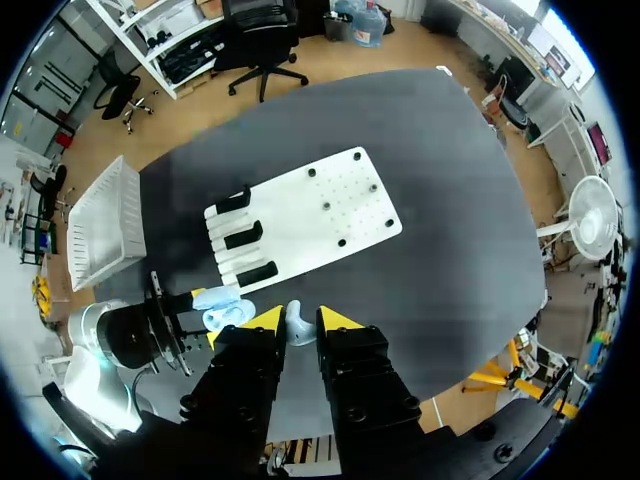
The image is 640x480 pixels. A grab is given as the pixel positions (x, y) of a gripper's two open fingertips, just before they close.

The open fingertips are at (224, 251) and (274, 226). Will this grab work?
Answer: Yes

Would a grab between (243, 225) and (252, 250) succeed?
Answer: Yes

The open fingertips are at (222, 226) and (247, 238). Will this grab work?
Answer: No

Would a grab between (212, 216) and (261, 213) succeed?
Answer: No

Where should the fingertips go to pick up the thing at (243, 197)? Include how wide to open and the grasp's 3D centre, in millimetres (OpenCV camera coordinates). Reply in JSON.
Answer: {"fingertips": [[215, 217], [259, 188]], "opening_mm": 90, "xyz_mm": [-115, -49, 329]}

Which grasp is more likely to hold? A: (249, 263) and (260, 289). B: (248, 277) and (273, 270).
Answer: A

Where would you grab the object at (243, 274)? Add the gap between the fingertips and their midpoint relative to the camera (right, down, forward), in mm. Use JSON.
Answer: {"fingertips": [[256, 261], [265, 286]], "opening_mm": 41, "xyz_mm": [-71, 62, 309]}

